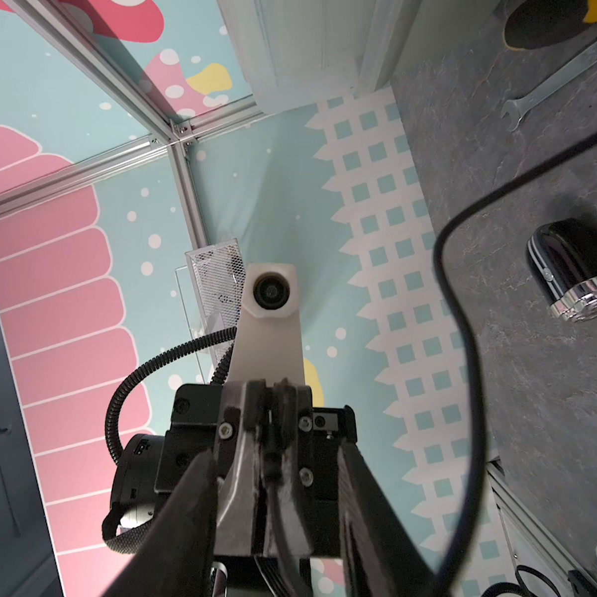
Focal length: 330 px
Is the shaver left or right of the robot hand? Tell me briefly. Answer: Horizontally, the shaver is offset from the gripper to the right.
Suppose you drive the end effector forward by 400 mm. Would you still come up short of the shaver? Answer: No.
